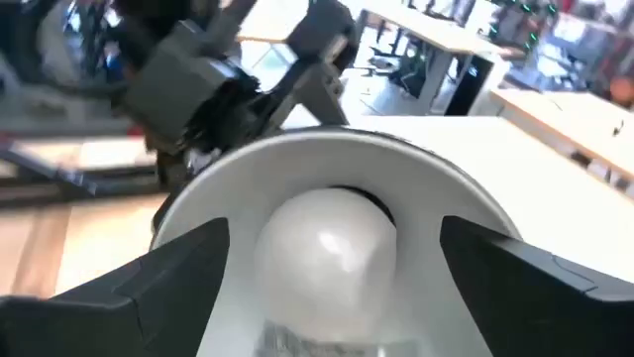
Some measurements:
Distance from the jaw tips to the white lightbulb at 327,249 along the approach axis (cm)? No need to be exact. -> 2
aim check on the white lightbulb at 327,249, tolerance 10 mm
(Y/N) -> N
